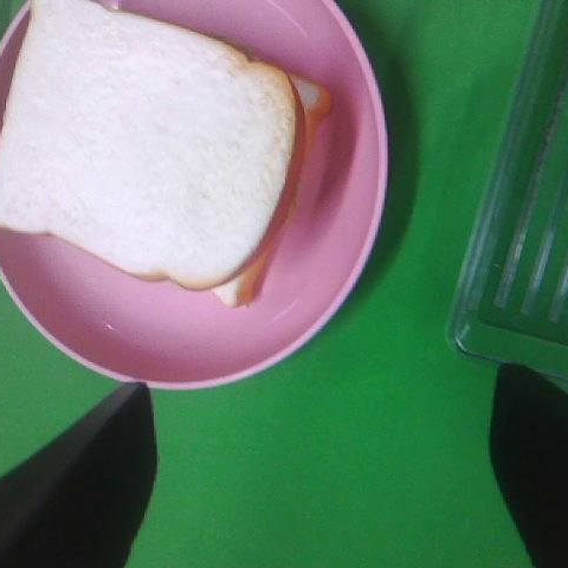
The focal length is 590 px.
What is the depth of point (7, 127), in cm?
25.8
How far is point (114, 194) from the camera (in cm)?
24.8
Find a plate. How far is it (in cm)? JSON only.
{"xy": [160, 334], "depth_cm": 29.8}
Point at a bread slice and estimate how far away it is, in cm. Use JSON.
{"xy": [149, 150], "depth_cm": 24.3}
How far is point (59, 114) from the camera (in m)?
0.25
